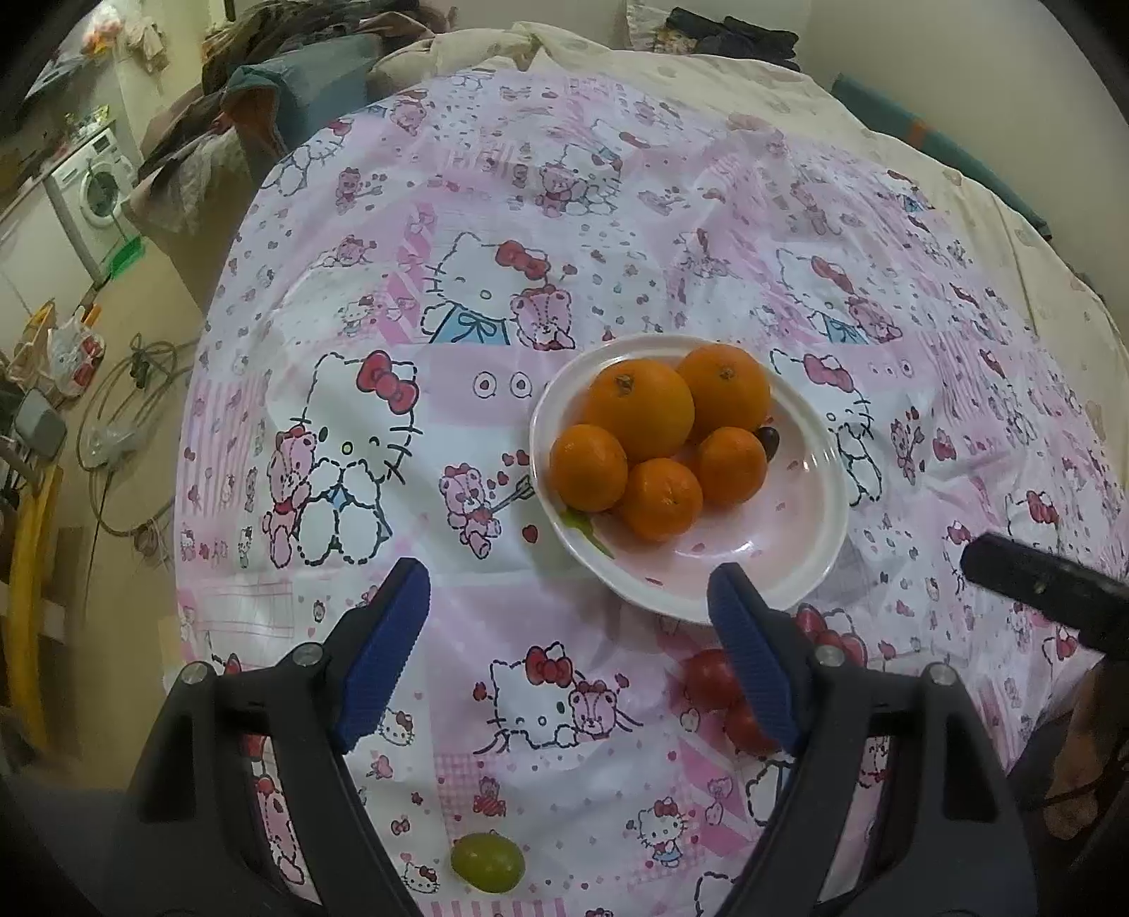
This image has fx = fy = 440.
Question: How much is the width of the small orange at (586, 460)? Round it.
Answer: ~4 centimeters

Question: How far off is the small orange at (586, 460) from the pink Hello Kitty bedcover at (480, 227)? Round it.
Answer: ~26 centimeters

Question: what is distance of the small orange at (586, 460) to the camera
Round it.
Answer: ~20 centimeters

